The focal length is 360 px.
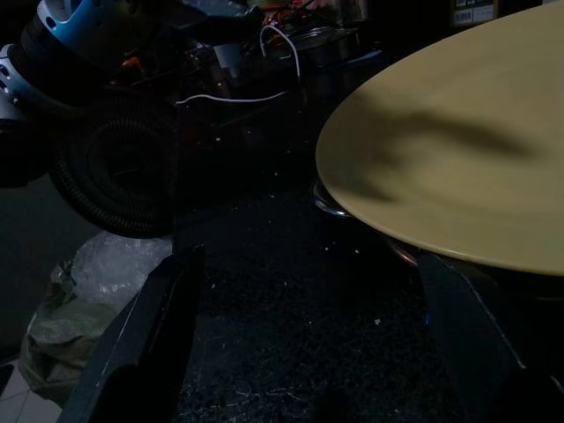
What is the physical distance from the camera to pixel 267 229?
0.781 feet

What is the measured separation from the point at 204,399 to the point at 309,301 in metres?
0.064

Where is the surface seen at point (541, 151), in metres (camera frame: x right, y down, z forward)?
(0.120, -0.025, 0.164)

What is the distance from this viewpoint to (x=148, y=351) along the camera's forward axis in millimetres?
67

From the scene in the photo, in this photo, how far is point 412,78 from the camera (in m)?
0.222

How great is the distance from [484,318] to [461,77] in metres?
0.187

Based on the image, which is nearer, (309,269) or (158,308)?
(158,308)

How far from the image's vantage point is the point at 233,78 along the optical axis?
0.597 m

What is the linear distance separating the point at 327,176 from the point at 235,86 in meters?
0.440

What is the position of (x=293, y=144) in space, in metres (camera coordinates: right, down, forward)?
(0.012, -0.058, 0.343)

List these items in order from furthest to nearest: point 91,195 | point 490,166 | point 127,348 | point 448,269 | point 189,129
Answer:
point 91,195 → point 189,129 → point 490,166 → point 448,269 → point 127,348

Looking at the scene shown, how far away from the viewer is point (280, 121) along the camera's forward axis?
1.346 feet

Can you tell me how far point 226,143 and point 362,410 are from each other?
31.8 centimetres

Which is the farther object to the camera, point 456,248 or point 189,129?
point 189,129

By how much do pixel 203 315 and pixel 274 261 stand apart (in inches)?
1.96

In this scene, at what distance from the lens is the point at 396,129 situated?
0.207 m

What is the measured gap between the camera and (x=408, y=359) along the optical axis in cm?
13.7

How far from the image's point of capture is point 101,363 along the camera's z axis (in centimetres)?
6.5

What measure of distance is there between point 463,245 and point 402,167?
8.0 centimetres

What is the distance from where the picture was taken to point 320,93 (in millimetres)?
452

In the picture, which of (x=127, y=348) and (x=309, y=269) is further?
(x=309, y=269)

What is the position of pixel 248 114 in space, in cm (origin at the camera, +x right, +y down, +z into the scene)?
(-4.2, -11.8, 46.1)

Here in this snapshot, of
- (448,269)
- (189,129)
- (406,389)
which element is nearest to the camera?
(448,269)
